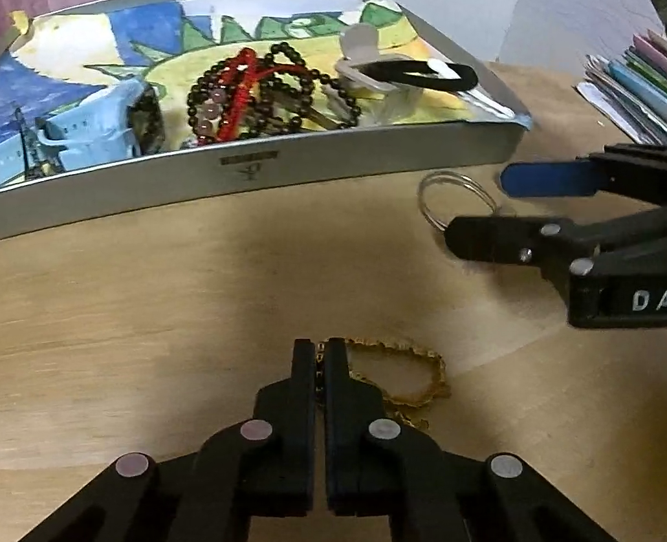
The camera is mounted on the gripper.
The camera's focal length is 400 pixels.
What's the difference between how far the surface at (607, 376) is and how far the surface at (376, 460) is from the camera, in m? 0.074m
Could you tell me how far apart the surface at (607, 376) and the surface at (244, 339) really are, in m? 0.162m
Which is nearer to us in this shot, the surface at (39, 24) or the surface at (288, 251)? The surface at (288, 251)
